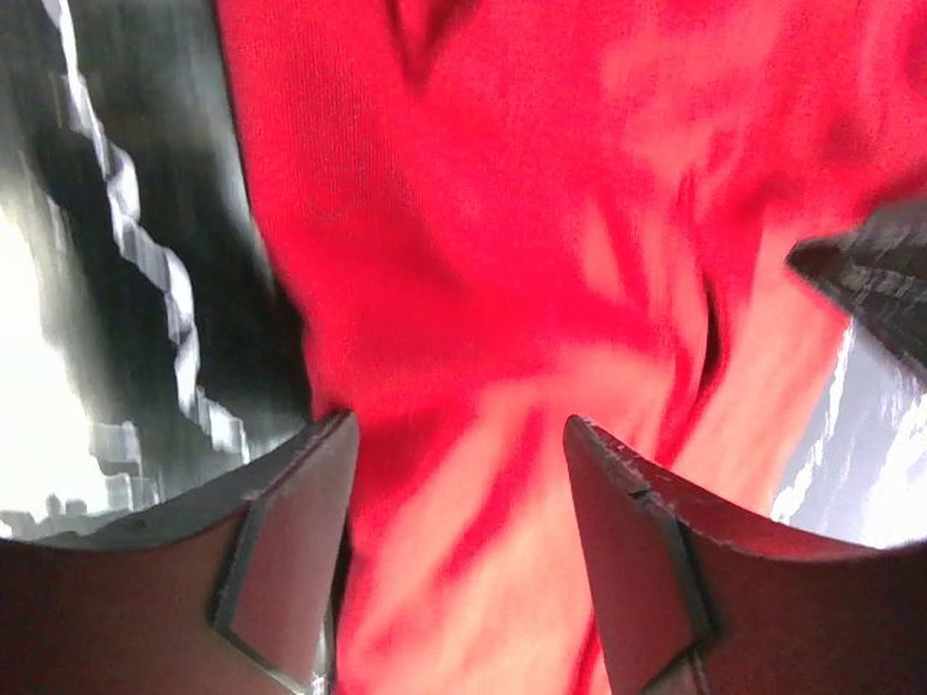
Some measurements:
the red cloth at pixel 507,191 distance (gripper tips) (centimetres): 6
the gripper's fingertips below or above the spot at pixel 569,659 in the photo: above
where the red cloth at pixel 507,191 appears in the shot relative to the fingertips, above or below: above
